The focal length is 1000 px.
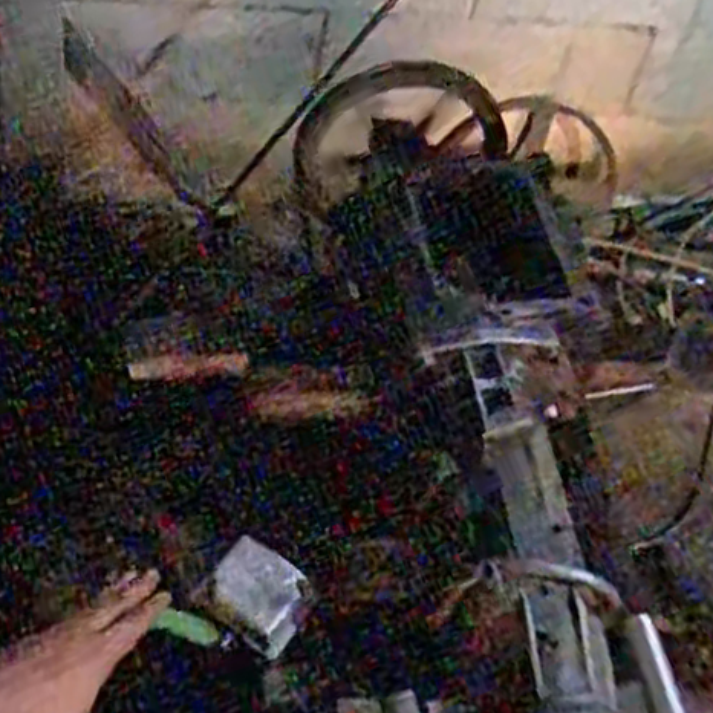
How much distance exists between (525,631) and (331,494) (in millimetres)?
194

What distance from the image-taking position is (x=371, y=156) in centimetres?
104.3

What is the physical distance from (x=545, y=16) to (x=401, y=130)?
78.1 centimetres

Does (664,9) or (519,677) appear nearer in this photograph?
(519,677)

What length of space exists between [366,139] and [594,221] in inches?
40.72

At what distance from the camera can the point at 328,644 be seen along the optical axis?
822 mm

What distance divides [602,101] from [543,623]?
1.27 meters

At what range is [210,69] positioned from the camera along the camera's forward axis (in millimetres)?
1732

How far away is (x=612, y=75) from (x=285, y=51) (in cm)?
58.0

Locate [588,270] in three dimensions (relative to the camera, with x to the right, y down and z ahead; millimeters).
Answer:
(444, -175, 2001)

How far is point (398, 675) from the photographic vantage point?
79.5 centimetres

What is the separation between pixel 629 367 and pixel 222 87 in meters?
0.89

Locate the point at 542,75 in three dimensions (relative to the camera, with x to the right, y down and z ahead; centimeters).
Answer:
(32.5, -50.0, 177.0)

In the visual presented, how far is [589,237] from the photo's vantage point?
78.18 inches

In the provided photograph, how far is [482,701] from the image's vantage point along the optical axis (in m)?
0.77

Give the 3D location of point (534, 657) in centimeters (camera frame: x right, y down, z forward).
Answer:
(12.4, 21.2, 76.5)

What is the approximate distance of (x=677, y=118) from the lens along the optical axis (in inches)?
73.44

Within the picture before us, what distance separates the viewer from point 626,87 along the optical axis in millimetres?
1808

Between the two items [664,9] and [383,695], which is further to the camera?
[664,9]

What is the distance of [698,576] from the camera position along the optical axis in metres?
1.63
